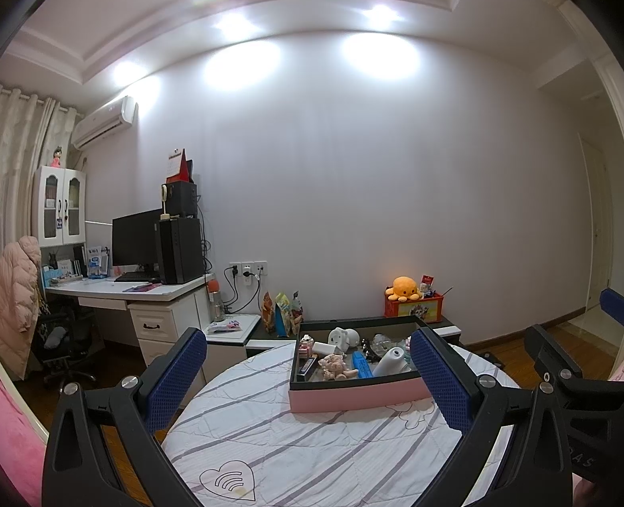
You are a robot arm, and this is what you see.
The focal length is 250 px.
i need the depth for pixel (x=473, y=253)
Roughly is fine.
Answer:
Approx. 1.46 m
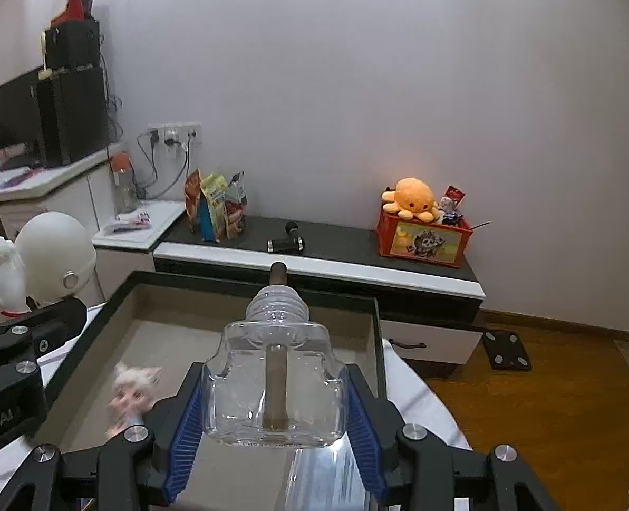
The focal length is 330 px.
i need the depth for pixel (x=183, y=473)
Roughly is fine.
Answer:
Approx. 0.07 m
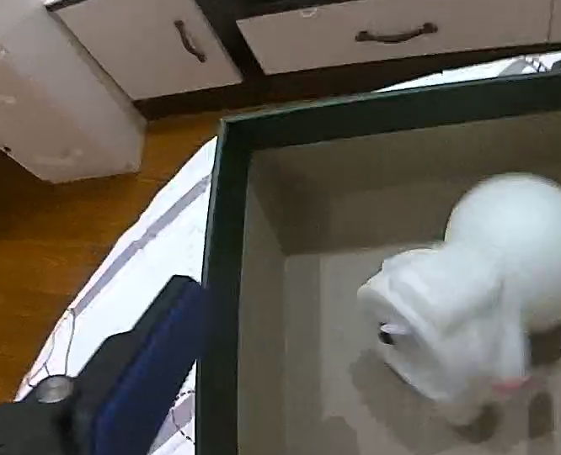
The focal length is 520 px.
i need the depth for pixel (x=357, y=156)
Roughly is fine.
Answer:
Approx. 0.16 m
